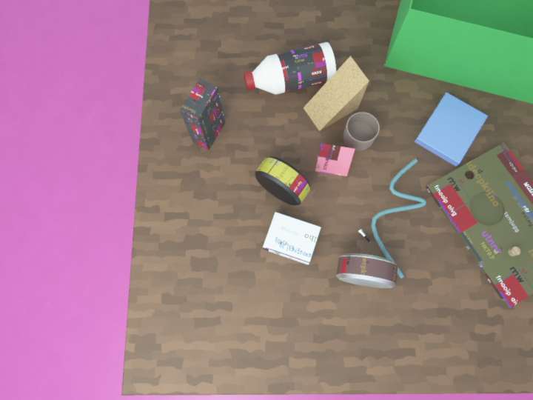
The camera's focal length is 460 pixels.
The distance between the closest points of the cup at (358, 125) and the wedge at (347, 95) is 17 mm.
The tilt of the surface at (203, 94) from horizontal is 0 deg.
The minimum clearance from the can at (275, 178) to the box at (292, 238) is 19 mm.
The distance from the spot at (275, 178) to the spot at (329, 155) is 113 mm.
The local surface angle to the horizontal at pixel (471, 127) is 0 deg.
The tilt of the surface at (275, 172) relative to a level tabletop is 13 deg.
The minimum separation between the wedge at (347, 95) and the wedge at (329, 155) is 45 mm.
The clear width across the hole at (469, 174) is 15 mm.
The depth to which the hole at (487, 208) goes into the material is 4 mm.
